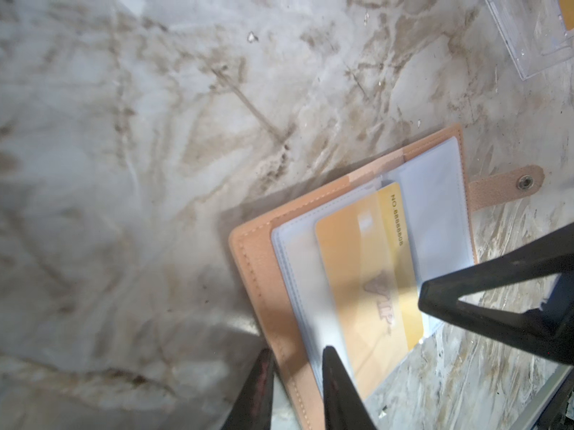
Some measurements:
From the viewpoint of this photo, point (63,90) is 66 millimetres away.
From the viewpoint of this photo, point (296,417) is 102 millimetres away.
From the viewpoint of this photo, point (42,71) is 65 millimetres away.
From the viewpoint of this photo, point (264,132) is 93 millimetres away.
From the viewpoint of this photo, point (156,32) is 76 millimetres away.
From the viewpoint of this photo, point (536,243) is 98 millimetres away.
